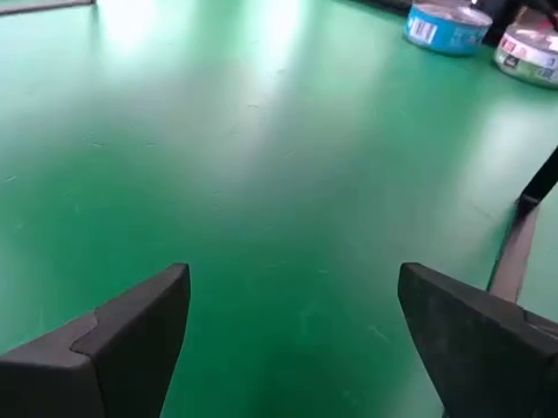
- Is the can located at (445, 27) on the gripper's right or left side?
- Hmm, right.
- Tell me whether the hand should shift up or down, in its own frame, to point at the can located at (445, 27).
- It's up in the gripper's frame.
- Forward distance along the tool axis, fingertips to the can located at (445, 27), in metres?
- 0.327 metres ahead.
